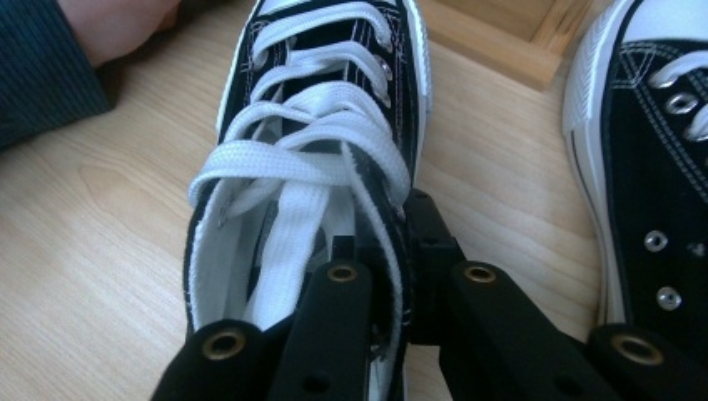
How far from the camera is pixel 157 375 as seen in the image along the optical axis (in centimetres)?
18.5

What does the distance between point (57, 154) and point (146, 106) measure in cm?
6.2

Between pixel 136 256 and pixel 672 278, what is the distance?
0.25 meters

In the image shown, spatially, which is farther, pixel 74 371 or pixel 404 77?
pixel 74 371

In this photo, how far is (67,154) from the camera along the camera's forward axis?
225mm

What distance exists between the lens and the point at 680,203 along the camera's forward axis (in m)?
0.14

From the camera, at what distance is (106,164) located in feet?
0.73

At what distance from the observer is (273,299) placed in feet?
0.30

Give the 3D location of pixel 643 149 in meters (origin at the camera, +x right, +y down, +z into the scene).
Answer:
(0.127, -0.022, 0.157)

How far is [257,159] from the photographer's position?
0.285 ft

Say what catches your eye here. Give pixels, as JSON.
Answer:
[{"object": "sneaker", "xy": [326, 107]}]

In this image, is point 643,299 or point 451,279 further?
point 643,299

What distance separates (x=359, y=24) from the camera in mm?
132

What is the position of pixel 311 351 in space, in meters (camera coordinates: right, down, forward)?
(-0.006, 0.023, 0.054)

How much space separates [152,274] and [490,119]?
8.35 inches

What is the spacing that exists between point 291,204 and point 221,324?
0.128 ft

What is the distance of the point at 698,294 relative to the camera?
12.8cm

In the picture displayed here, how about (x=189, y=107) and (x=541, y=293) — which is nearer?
(x=541, y=293)
